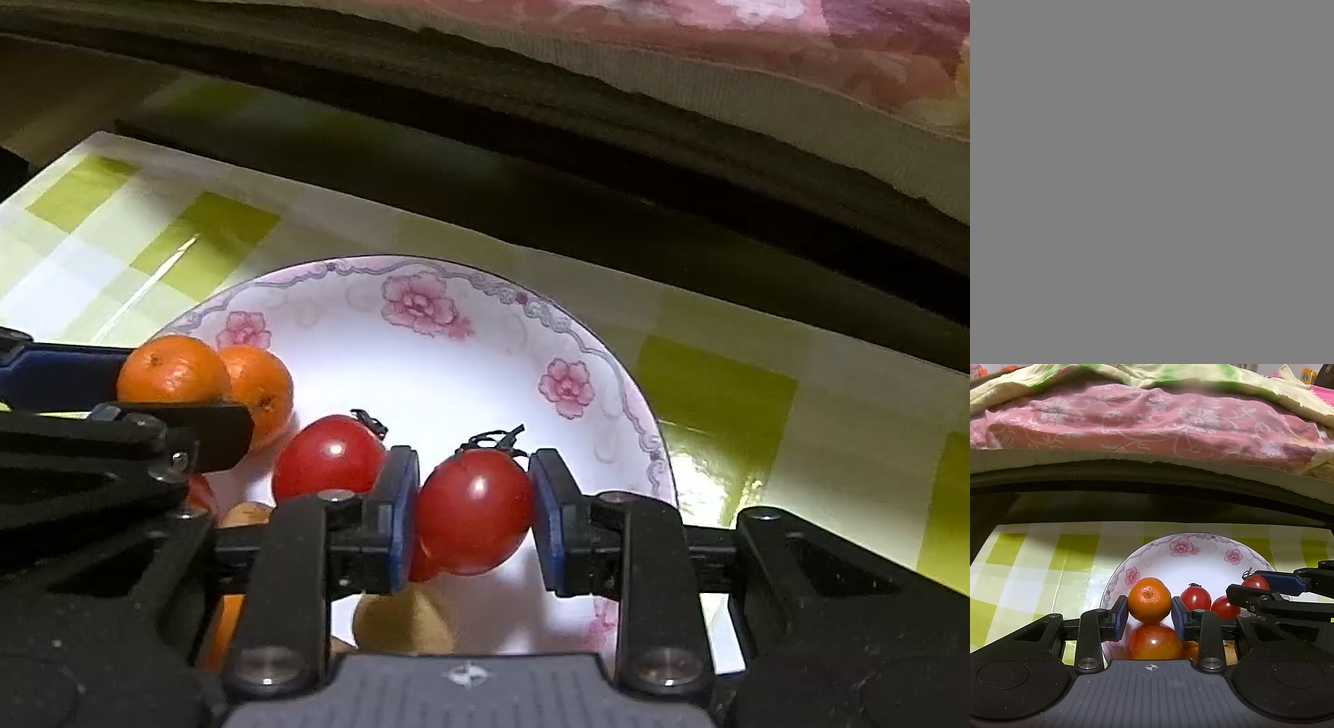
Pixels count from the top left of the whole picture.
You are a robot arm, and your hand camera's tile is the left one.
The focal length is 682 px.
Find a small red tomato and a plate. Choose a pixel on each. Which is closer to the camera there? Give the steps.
Small red tomato: at (473, 508), depth ≈ 12.9 cm
Plate: at (415, 303), depth ≈ 23.2 cm
Depths: 12.9 < 23.2
Closer: small red tomato
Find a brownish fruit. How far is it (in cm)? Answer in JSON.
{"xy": [403, 623], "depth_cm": 15.4}
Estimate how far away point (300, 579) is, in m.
0.073
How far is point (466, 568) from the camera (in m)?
0.131
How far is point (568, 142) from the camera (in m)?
0.238
